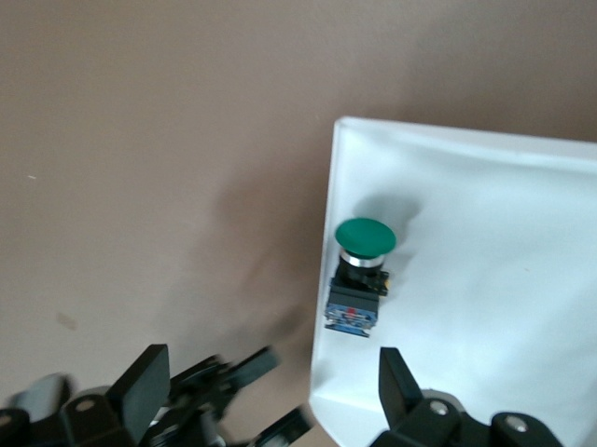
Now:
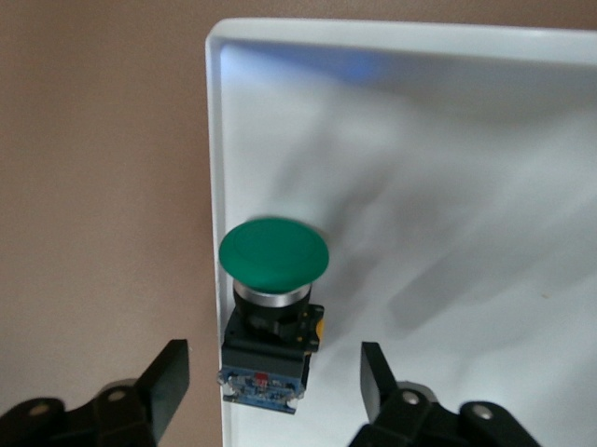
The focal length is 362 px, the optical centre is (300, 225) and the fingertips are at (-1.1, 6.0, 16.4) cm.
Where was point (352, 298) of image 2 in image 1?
[407, 269]
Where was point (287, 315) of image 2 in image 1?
[371, 272]
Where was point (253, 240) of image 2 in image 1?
[354, 228]
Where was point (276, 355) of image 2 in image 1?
[362, 297]
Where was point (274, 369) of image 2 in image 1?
[360, 306]
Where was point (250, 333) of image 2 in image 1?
[346, 284]
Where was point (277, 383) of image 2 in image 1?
[360, 315]
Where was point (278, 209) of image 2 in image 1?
[367, 214]
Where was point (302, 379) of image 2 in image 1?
[376, 314]
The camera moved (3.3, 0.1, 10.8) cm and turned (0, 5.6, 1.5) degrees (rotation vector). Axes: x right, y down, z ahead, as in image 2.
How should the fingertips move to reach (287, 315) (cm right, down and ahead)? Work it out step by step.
Same point in image 1: (371, 272)
Lens distortion: small
Corrected for the turn = (371, 272) rotated by (0, -5.6, -1.5) degrees = (336, 270)
Disparity in x = 336 - 287 = 49 px
Pixels from centre = 336 - 300 = 36 px
Depth = (focal length * move right - pixels from centre * move ahead) / disparity = (362 * 3.3 - 36 * 10.8) / 49 = (1194.6 - 388.8) / 49 = 805.8 / 49 = 16.4 cm
Right of the camera = (x - centre x) * depth / focal length = (287 - 300) * 16.4 / 362 = -0.6 cm
Down from the camera = (y - centre y) * depth / focal length = (315 - 225) * 16.4 / 362 = 4.1 cm
From the fingertips = (right, down, depth) - fingertips = (-0.6, 4.1, 16.4) - (-1.1, 6.0, 16.4) = (0.5, -1.9, 0.0) cm
Is that point where the fingertips would close? no
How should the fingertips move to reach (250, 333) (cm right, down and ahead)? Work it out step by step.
Same point in image 1: (346, 284)
Lens distortion: small
Corrected for the turn = (346, 284) rotated by (0, -5.6, -1.5) degrees = (312, 283)
Disparity in x = 312 - 250 = 62 px
Pixels from centre = 312 - 300 = 12 px
Depth = (focal length * move right - pixels from centre * move ahead) / disparity = (362 * 3.3 - 12 * 10.8) / 62 = (1194.6 - 129.6) / 62 = 1065 / 62 = 17.2 cm
Right of the camera = (x - centre x) * depth / focal length = (250 - 300) * 17.2 / 362 = -2.4 cm
Down from the camera = (y - centre y) * depth / focal length = (333 - 225) * 17.2 / 362 = 5.1 cm
From the fingertips = (right, down, depth) - fingertips = (-2.4, 5.1, 17.2) - (-1.1, 6.0, 16.4) = (-1.3, -0.9, 0.8) cm
Is that point where the fingertips would close? maybe
